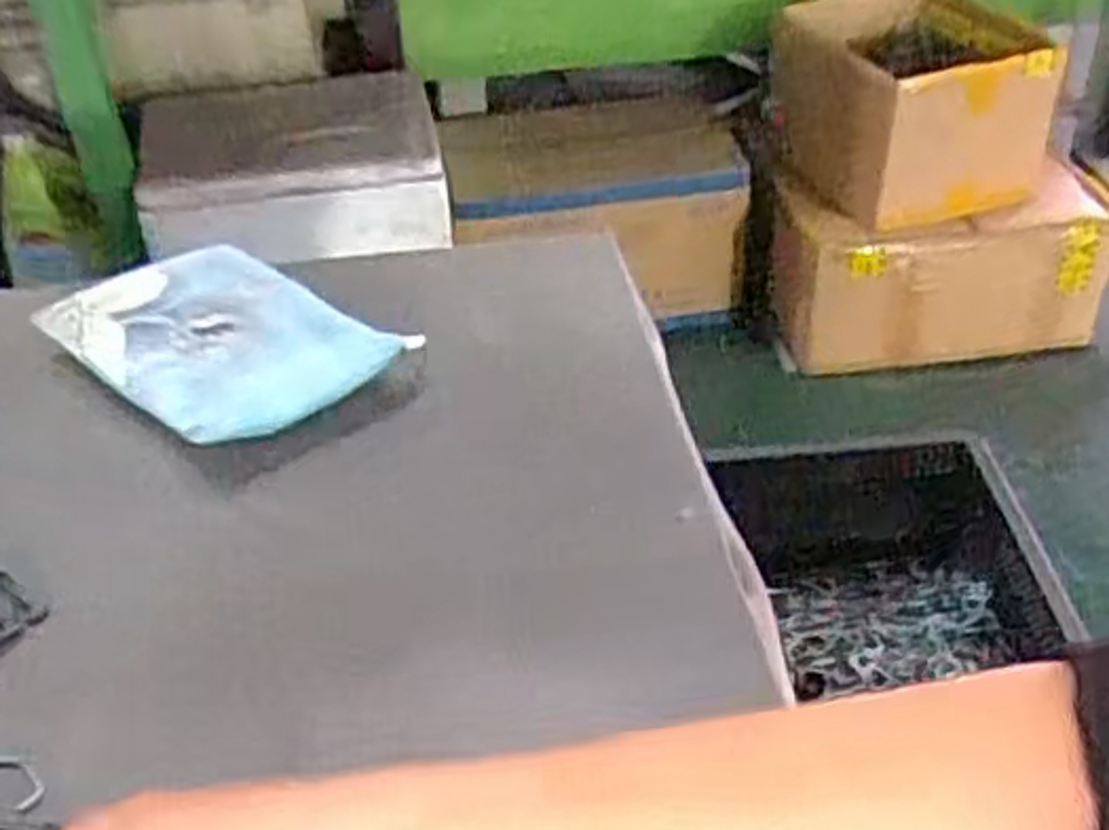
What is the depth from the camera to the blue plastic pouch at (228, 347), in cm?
63.6
